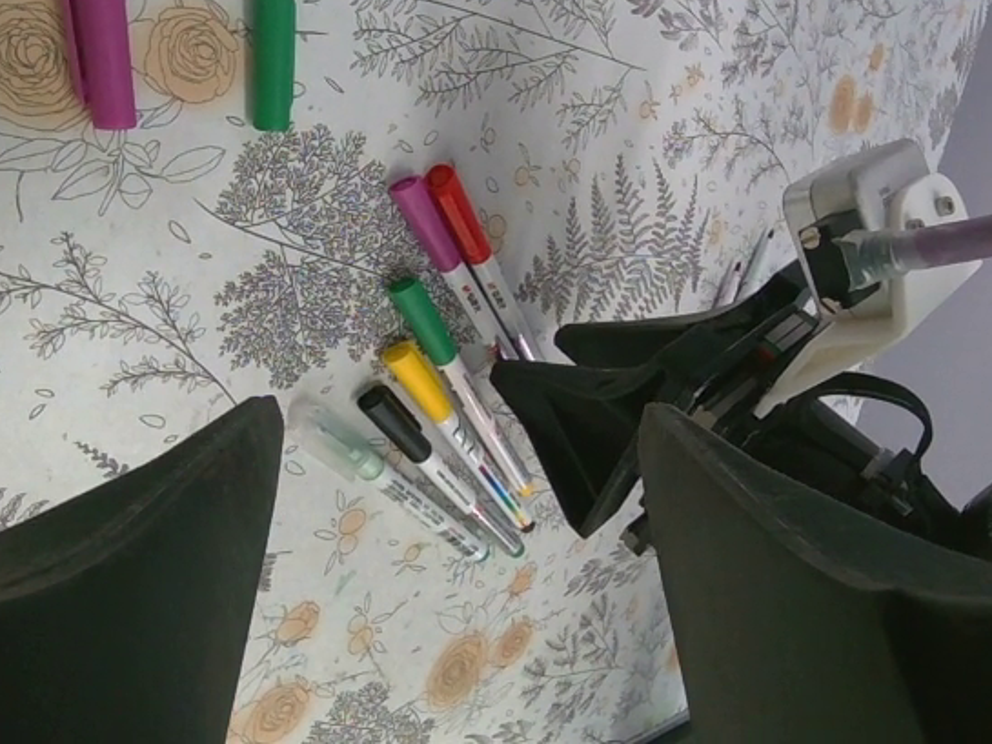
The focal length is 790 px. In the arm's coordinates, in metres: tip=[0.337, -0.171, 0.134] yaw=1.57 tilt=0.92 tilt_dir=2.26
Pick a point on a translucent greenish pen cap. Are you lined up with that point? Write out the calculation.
Translucent greenish pen cap: pixel (328, 439)
Where the gripper would land if lowered vertically: (169, 279)
Error right in the picture ≈ 0.052 m
Error up in the picture ≈ -0.073 m
Picture right, in the arm's axes = (cos(yaw), sin(yaw)) = (cos(1.57), sin(1.57)) = (0.001, 1.000)
Picture up, in the arm's axes = (-sin(yaw), cos(yaw)) = (-1.000, 0.001)
Move = error right × picture right + error up × picture up = 0.052 × (0.001, 1.000) + (-0.073) × (-1.000, 0.001) = (0.073, 0.052) m
New position = tip + move = (0.337, -0.171) + (0.073, 0.052) = (0.410, -0.119) m
Distance to move = √(0.073² + 0.052²) = 0.090 m
Lined up (within 0.02 m)? 0.090 ≥ 0.02, so no
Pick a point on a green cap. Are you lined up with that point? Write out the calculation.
Green cap: pixel (410, 297)
Where the gripper would land if lowered vertically: (169, 279)
Error right in the picture ≈ 0.085 m
Error up in the picture ≈ -0.023 m
Picture right, in the arm's axes = (cos(yaw), sin(yaw)) = (cos(1.57), sin(1.57)) = (0.001, 1.000)
Picture up, in the arm's axes = (-sin(yaw), cos(yaw)) = (-1.000, 0.001)
Move = error right × picture right + error up × picture up = 0.085 × (0.001, 1.000) + (-0.023) × (-1.000, 0.001) = (0.023, 0.085) m
New position = tip + move = (0.337, -0.171) + (0.023, 0.085) = (0.360, -0.086) m
Distance to move = √(0.023² + 0.085²) = 0.088 m
Lined up (within 0.02 m)? 0.088 ≥ 0.02, so no
